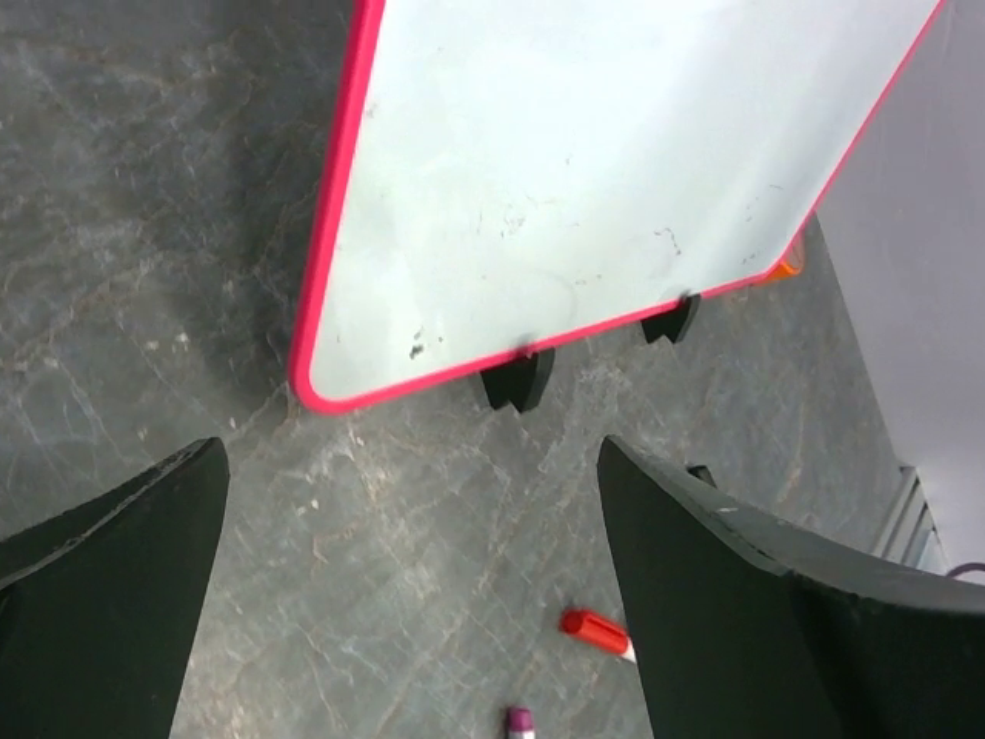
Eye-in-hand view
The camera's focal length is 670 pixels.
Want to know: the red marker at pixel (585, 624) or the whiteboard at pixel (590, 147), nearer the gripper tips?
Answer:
That would be the whiteboard.
